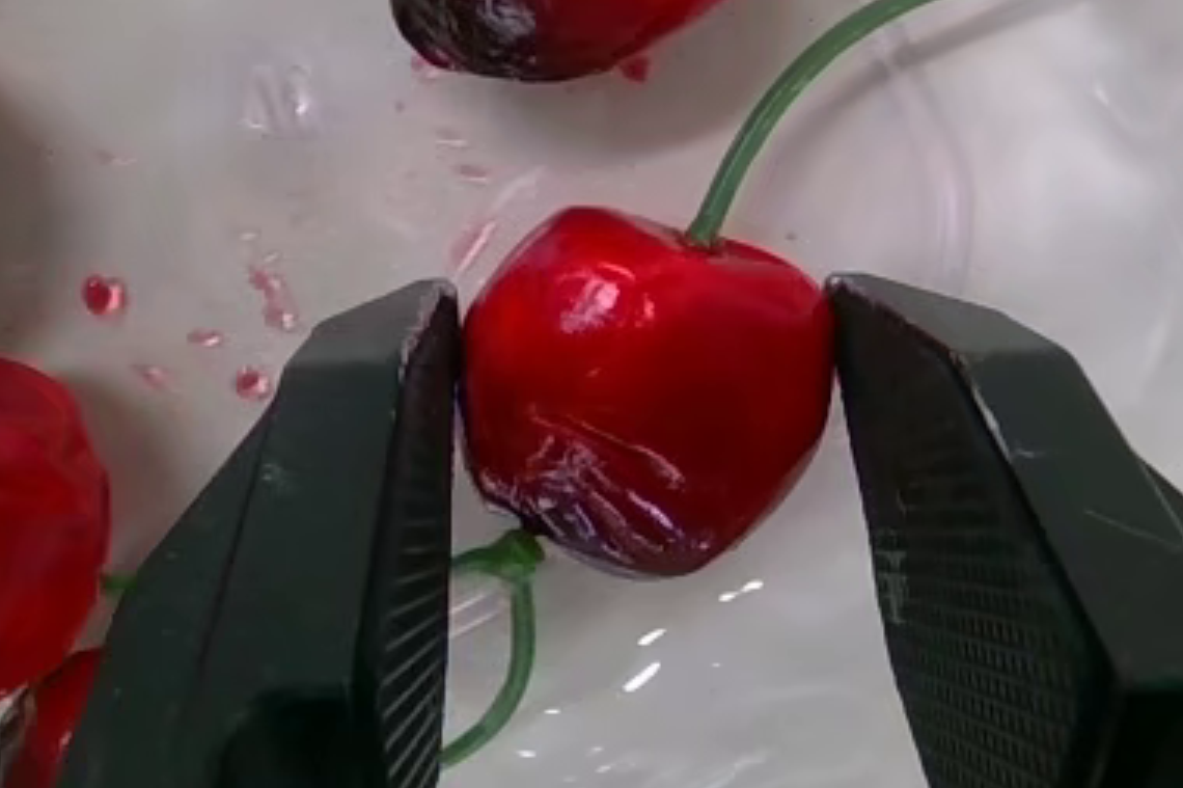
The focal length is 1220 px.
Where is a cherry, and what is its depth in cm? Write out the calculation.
Pixel: (642, 387)
Opposite edges: (466, 354), (820, 441)
Span in pixels = sqrt((820 - 466)**2 + (441 - 354)**2) = 365 px
Physical span ~ 2.9 cm
Depth = focal length * physical span / span in pixels = 1220 * 2.9 / 365 = 9.7 cm
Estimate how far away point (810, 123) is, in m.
0.11
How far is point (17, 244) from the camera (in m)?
0.11
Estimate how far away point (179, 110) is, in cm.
10.6
